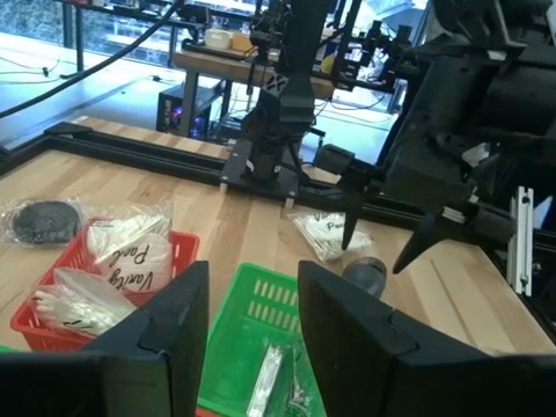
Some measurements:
> Taking max over x of the image's centre point and the black round disc at (45, 224), which would be picked, the centre or the object?
The centre.
> In a horizontally flipped, selfie-style version of this photo, is the red basket at (45, 339) on the left or right?
Right.
> If this image were split down the middle into two tiles, which tile would hold the black round disc at (45, 224), right or left?
Left.
> With sorted(objs, key=lambda o: -o.x), would the red basket at (45, 339) appear after or before a detection at the image's centre column?
After.
